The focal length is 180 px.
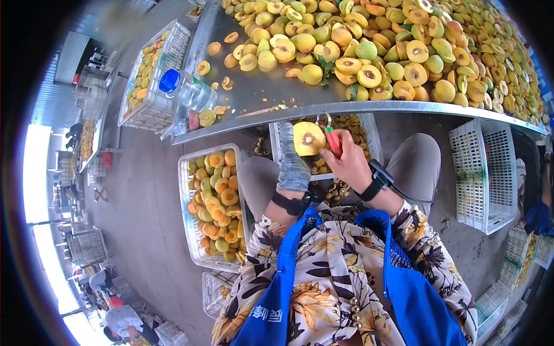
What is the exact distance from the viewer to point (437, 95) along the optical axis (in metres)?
0.33

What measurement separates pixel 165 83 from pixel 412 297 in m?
0.61

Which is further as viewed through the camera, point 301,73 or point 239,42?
point 239,42

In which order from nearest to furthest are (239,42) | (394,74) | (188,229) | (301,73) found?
(394,74), (301,73), (239,42), (188,229)

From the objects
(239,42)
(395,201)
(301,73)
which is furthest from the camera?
(239,42)

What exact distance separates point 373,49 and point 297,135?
1.045ft

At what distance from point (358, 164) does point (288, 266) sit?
0.673 ft

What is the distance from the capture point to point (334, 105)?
37.4 centimetres

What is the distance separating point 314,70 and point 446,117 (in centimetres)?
84.1

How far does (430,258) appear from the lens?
0.22 meters

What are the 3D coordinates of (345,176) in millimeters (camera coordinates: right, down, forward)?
(92, -4, 305)

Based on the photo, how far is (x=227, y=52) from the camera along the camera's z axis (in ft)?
1.71

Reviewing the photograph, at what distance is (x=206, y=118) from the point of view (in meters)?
0.48

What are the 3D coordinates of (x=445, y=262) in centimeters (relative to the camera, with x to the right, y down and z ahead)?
(25.5, 14.1, 18.9)

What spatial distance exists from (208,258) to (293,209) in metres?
0.66

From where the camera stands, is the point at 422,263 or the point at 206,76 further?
the point at 206,76

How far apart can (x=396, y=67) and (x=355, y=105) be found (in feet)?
0.55

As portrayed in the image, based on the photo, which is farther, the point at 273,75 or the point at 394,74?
the point at 273,75

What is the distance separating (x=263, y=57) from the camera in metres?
0.42

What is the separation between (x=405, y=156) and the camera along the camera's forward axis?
40.0 cm

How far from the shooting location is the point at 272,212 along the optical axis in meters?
0.34

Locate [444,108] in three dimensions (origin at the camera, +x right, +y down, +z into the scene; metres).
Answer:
(0.398, -0.187, 0.312)

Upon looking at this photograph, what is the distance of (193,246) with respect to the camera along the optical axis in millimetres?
705
